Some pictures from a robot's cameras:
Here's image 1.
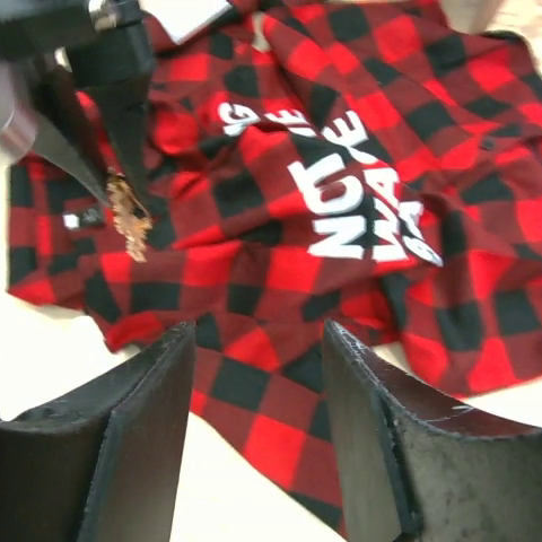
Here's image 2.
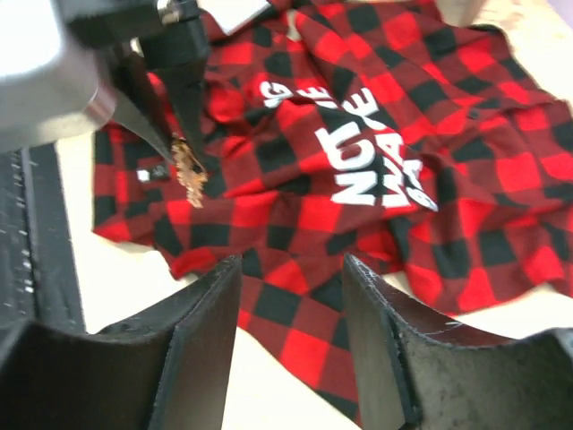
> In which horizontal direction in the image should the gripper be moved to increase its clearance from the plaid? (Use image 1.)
left
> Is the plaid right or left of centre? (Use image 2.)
right
